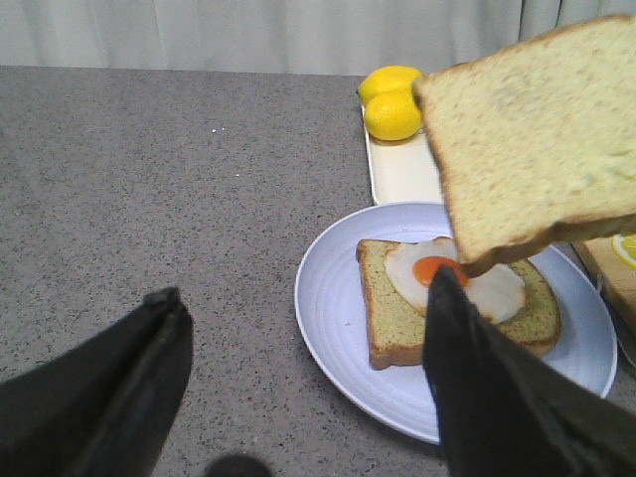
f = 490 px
[request] Camera distance of the spot at [512, 430]?
[reply] roughly 75 mm
[request] Is the spot at [74, 251] less than 750 mm out from the lens? Yes or no?
[reply] yes
[request] i need the depth for the spot at [51, 55]
[reply] roughly 728 mm
